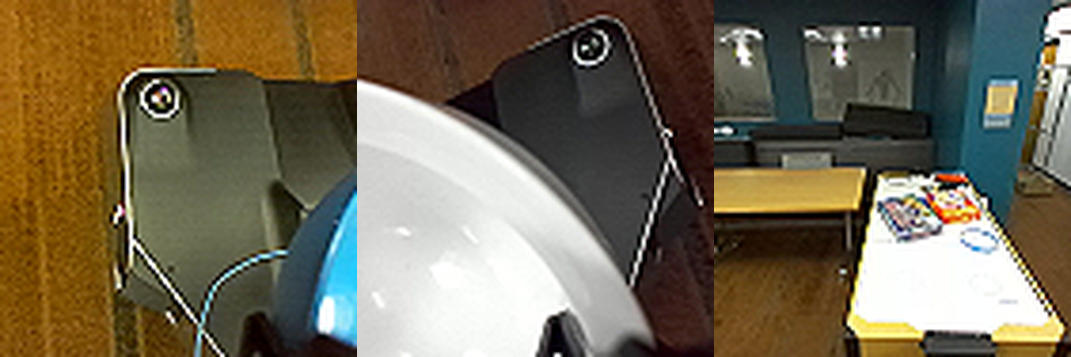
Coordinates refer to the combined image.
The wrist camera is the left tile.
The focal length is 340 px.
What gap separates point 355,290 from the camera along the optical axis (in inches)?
6.15

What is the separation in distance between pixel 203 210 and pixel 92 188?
358 mm

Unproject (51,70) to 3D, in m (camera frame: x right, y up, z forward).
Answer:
(-0.268, 0.231, 0.760)

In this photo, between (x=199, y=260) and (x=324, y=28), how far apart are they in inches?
33.01

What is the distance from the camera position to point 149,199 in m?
0.452

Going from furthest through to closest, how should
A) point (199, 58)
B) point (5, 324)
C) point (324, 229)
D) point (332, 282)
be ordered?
point (199, 58) → point (5, 324) → point (332, 282) → point (324, 229)

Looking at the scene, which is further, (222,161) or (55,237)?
(55,237)

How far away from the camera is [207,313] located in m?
0.417

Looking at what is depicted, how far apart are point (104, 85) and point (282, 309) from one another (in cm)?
73.6

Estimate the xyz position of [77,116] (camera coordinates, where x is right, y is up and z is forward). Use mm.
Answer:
(-213, 134, 759)

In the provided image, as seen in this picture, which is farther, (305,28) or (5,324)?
(305,28)

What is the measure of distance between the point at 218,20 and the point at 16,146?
22.10 inches

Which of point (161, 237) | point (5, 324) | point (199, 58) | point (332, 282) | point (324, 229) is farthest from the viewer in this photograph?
point (199, 58)

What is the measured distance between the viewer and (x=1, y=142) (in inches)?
28.43

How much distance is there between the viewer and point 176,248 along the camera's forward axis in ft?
1.441

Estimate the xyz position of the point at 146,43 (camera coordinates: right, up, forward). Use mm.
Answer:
(-74, 316, 815)

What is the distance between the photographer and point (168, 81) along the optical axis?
49.0 cm

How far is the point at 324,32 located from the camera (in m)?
0.952

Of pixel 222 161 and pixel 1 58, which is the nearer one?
pixel 222 161

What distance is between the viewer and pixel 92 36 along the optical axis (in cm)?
78.8

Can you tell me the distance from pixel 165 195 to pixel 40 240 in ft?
1.237

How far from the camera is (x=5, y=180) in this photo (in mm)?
714

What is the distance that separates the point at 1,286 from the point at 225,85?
564 millimetres
